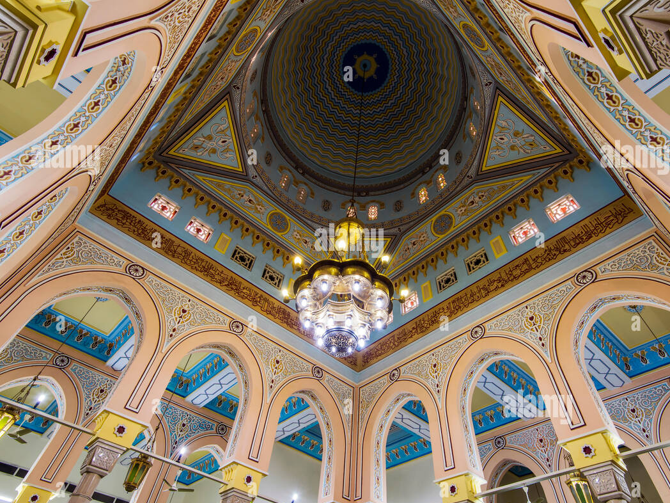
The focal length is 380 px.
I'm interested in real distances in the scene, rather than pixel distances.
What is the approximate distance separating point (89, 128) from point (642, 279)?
23.7ft

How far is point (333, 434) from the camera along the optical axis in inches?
292

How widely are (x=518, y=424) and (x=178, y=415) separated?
327 inches

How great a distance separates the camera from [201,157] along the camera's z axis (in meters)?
7.94

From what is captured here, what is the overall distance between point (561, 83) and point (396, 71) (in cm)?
683

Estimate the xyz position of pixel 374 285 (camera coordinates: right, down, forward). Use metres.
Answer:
(0.51, 0.44, 4.86)

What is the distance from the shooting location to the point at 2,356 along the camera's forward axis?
790 cm

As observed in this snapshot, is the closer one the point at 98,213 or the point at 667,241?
the point at 667,241

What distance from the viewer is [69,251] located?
5987 mm

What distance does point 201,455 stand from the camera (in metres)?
10.8

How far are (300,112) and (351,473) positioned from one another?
336 inches

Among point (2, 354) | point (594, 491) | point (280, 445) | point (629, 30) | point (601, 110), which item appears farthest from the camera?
point (280, 445)

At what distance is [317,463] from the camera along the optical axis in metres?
11.3

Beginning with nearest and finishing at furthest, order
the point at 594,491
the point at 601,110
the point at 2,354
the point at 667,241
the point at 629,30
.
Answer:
1. the point at 629,30
2. the point at 601,110
3. the point at 594,491
4. the point at 667,241
5. the point at 2,354

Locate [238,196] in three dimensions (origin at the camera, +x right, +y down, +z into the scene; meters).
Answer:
(-2.08, -1.18, 8.51)

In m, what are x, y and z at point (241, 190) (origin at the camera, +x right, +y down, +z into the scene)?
(-2.03, -1.32, 8.57)

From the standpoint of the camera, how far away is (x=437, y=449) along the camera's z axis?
20.4 ft

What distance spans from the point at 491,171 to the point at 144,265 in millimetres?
6915

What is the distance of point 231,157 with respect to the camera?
27.5 feet

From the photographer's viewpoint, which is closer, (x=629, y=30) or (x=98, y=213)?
(x=629, y=30)

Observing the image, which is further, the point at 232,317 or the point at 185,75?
the point at 232,317

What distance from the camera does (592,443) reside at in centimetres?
459

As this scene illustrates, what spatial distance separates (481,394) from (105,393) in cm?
876
